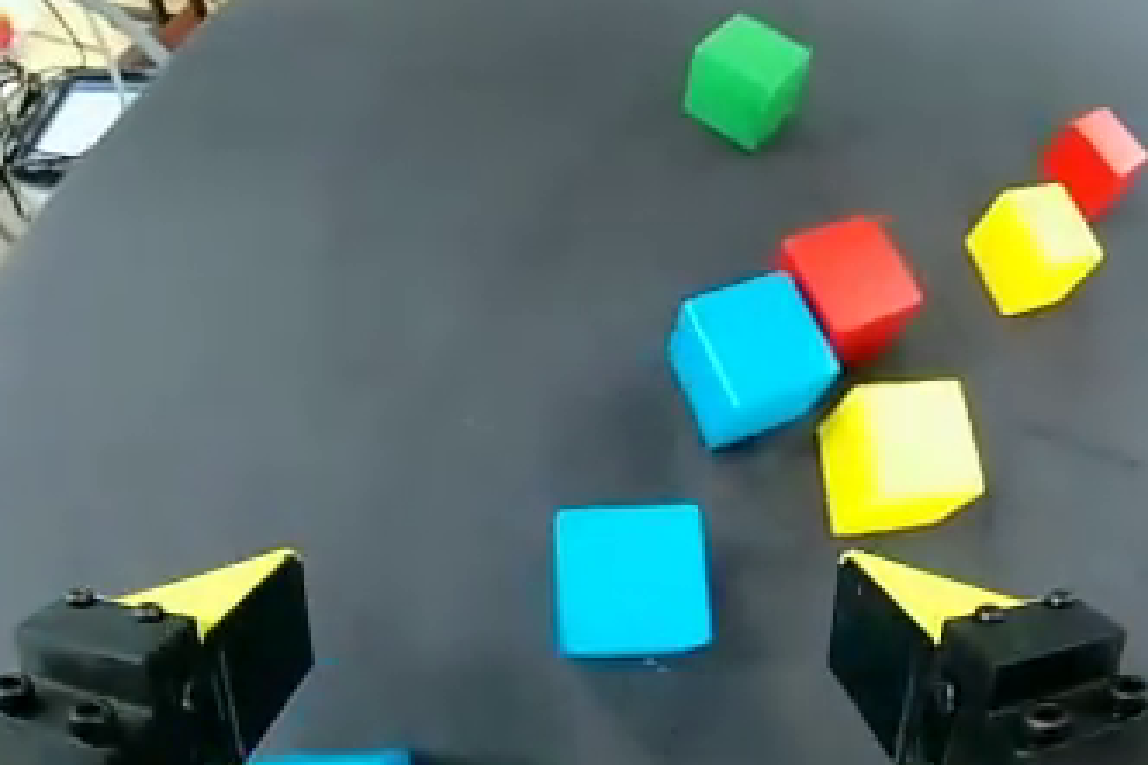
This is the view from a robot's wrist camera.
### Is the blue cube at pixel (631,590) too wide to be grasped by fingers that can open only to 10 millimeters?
Yes

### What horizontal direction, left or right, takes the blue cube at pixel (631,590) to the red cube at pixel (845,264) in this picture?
Right

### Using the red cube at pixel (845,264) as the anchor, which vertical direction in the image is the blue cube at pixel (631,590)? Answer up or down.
Down

